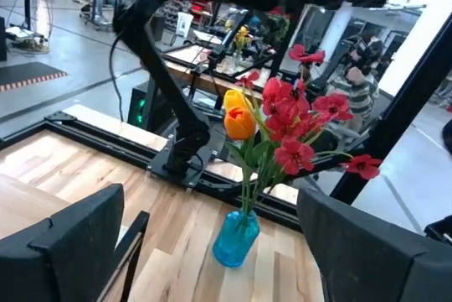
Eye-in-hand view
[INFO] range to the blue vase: 46.8 cm
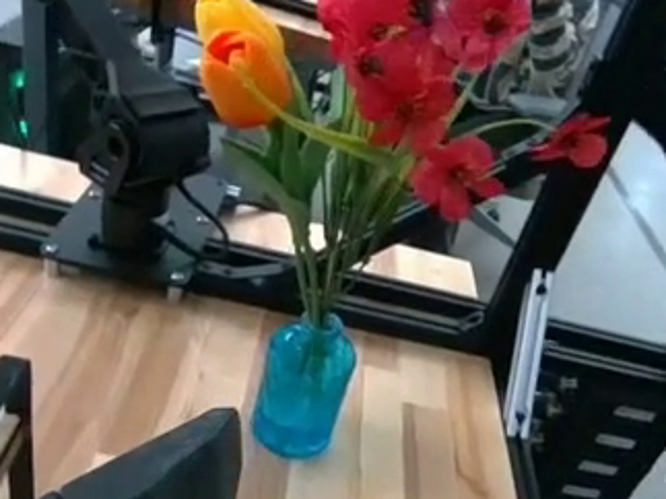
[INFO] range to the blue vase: 47.2 cm
